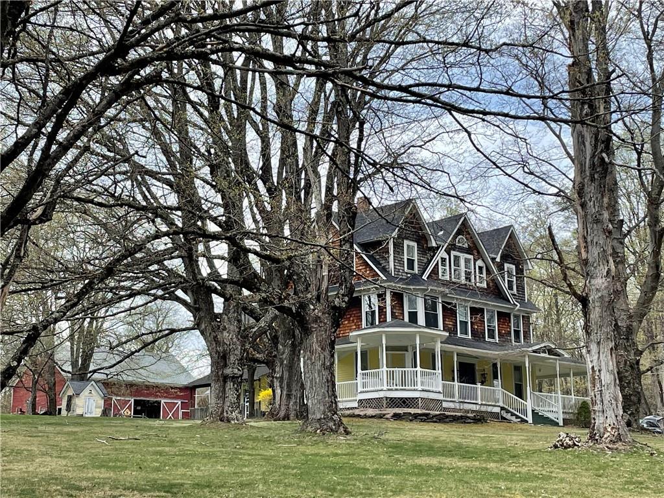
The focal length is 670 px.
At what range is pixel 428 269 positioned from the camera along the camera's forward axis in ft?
97.2

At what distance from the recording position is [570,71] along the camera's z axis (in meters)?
11.9

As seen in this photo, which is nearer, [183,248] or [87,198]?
[87,198]

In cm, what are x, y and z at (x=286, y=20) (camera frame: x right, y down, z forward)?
(-39, -196, 575)

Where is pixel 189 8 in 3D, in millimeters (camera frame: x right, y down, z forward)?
(-1605, -2716, 7578)

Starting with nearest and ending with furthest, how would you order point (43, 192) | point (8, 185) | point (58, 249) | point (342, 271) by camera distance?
1. point (43, 192)
2. point (8, 185)
3. point (58, 249)
4. point (342, 271)

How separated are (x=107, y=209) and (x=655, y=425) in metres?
24.5

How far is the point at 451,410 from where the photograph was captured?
1040 inches

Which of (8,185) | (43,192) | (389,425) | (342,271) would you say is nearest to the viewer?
(43,192)

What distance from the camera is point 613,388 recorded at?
11.8m

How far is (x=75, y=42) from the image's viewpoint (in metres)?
8.49

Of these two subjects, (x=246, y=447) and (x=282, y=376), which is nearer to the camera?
(x=246, y=447)

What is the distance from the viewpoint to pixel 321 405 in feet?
46.3

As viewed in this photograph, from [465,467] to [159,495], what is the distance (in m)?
4.73

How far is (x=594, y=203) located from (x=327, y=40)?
29.8 ft

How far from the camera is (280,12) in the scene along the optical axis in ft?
27.9

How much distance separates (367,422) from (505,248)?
1720cm

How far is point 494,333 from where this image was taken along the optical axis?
107ft

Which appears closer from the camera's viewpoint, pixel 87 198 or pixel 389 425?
pixel 87 198

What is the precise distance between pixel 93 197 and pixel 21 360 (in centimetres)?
295

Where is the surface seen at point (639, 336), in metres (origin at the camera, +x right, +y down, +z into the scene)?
(18.73, 5.35, 40.91)

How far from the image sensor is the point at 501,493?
7.35 meters

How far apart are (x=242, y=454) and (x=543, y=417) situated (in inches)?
856
